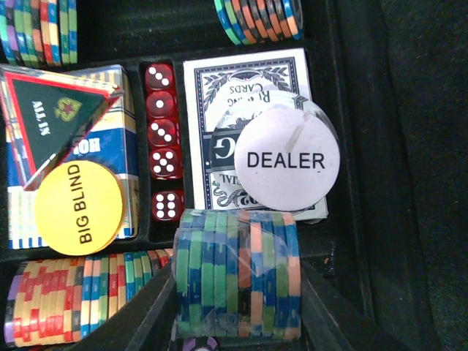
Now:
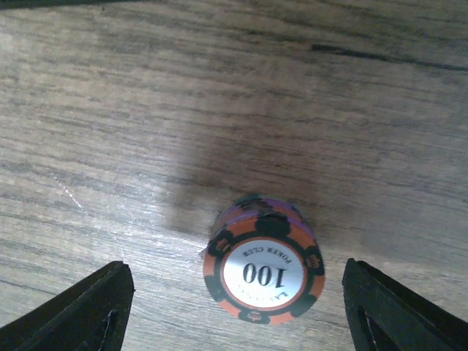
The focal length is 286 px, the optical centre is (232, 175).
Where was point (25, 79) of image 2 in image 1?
out of view
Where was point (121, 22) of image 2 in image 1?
out of view
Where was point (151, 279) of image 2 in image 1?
out of view
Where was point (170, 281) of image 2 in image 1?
out of view
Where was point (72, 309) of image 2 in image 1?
on the gripper
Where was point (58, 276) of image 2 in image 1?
out of view
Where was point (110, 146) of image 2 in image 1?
out of view
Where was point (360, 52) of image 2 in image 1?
out of view
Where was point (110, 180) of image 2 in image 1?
out of view
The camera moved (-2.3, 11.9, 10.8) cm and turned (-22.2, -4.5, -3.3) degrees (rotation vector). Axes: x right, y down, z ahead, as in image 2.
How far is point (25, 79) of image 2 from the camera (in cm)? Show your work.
In image 1: out of view, so can't triangulate
Depth ≈ 10.6 cm
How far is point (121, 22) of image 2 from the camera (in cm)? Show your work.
In image 1: out of view, so can't triangulate
Depth ≈ 9.6 cm
